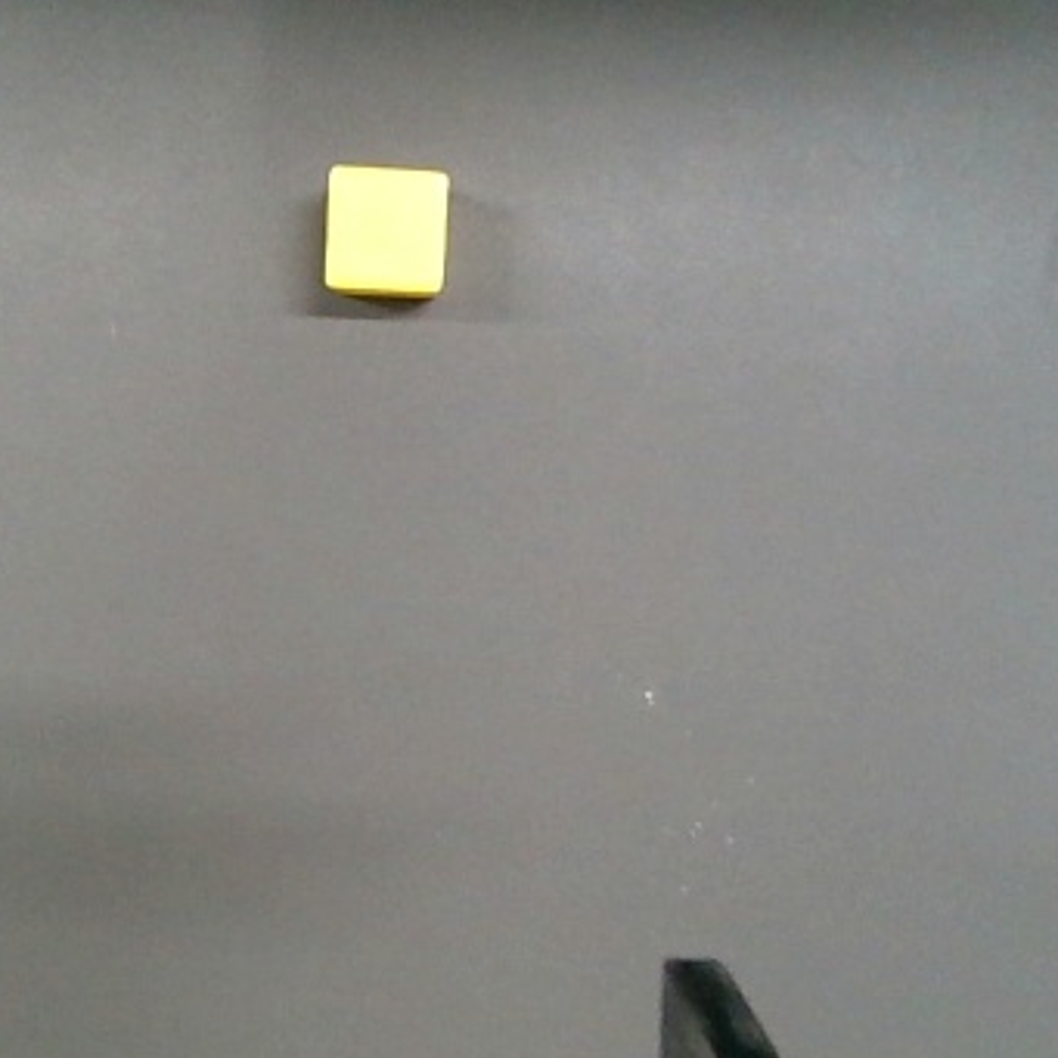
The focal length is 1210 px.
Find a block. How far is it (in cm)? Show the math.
Position in the image: (392, 231)
Opposite edges: (386, 165), (386, 302)
Span in pixels = 302 - 165 = 137 px
Actual span ≈ 5.6 cm
Distance = focal length · actual span / span in pixels = 1210 · 5.6 / 137 = 49.5 cm
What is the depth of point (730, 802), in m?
0.59
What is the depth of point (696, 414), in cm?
56.2
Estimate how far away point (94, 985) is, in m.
0.62
